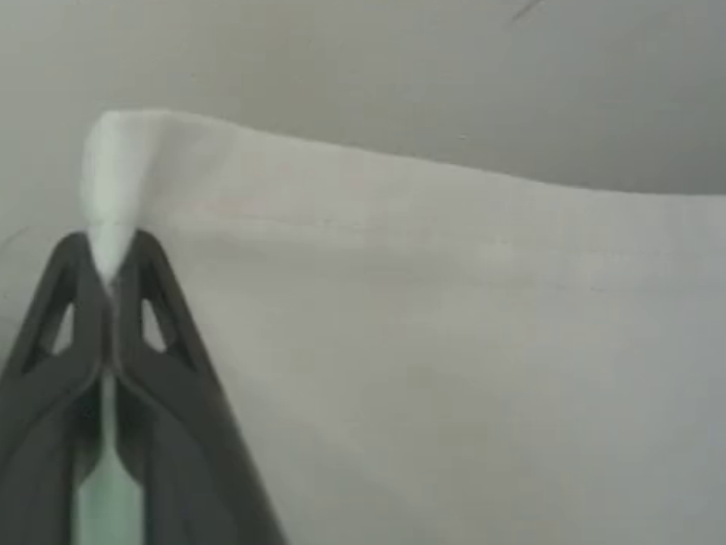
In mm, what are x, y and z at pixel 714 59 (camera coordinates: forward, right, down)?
(307, 124, -78)

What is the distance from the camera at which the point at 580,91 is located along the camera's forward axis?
0.996 feet

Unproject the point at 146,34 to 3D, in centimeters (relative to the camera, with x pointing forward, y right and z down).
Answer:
(23.8, -6.9, -7.8)

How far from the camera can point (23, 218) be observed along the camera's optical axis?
0.297 meters

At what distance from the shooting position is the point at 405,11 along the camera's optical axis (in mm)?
256

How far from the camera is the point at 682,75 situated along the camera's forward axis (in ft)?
1.015

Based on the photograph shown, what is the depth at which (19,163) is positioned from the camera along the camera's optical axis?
0.892 feet

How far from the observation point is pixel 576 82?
0.982 ft

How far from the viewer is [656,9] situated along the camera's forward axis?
28.2cm

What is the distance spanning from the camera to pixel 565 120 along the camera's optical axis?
315 millimetres

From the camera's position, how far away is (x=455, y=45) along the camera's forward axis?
273 mm
